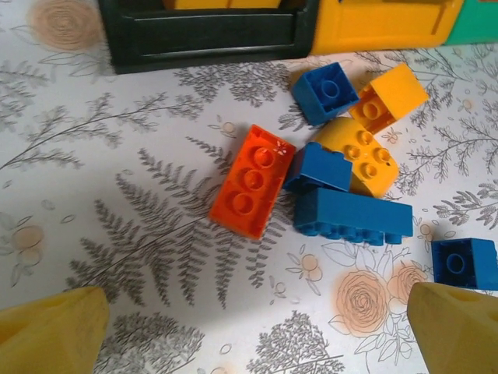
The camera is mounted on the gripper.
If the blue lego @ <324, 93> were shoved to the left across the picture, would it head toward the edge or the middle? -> the middle
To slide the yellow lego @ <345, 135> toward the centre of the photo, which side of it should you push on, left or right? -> right
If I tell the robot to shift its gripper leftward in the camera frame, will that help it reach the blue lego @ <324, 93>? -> no
